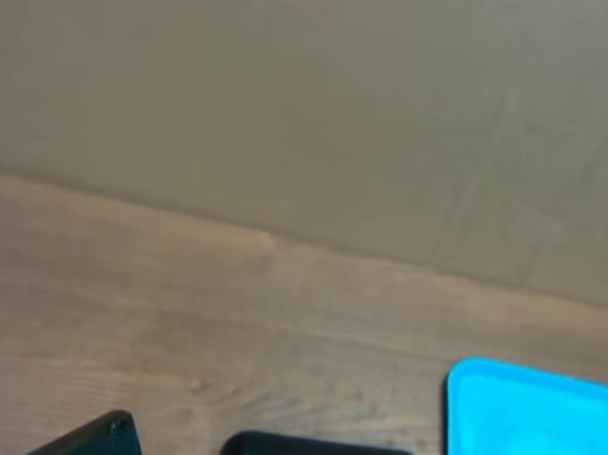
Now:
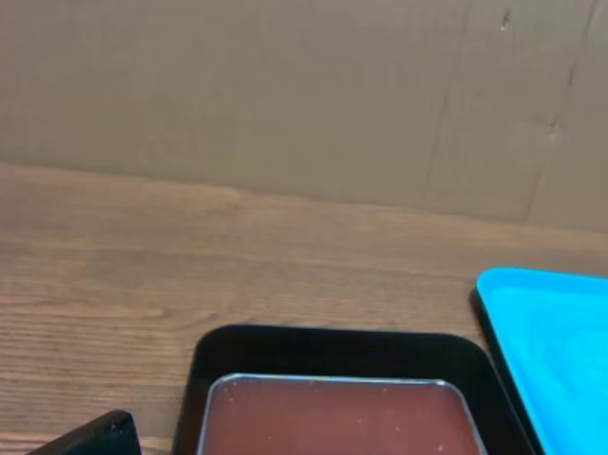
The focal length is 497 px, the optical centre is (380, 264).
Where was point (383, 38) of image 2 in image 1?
[412, 135]
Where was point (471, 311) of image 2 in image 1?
[439, 399]
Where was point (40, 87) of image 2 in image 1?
[114, 140]
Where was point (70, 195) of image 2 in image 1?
[135, 239]
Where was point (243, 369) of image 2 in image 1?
[252, 453]
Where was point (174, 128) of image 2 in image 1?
[223, 182]
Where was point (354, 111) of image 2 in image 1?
[379, 188]
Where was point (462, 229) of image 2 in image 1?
[459, 295]
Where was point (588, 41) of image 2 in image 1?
[604, 158]
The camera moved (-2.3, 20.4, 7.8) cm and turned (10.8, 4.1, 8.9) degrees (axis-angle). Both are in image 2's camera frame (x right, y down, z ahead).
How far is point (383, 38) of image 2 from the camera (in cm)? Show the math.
In image 1: (412, 135)
Lens distortion: small
Corrected for the turn = (412, 135) rotated by (-10.8, -4.1, -8.9) degrees = (363, 231)
Shift in y = 231 − 38 = 193 px
Pixels from centre = 231 − 264 = -33 px
Depth = (focal length × move down − pixels from centre × move ahead) ÷ shift = (497 × 20.4 − (-33) × 7.8) ÷ 193 = (10138.8 − (-257.4)) ÷ 193 = 10396.2 ÷ 193 = 53.9 cm
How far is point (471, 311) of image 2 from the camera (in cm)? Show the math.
In image 1: (439, 399)
Lens distortion: small
Corrected for the turn = (439, 399) rotated by (-10.8, -4.1, -8.9) degrees = (435, 495)
Shift in y = 495 − 311 = 184 px
Pixels from centre = 495 − 264 = 231 px
Depth = (focal length × move down − pixels from centre × move ahead) ÷ shift = (497 × 20.4 − 231 × 7.8) ÷ 184 = (10138.8 − 1801.8) ÷ 184 = 8337 ÷ 184 = 45.3 cm
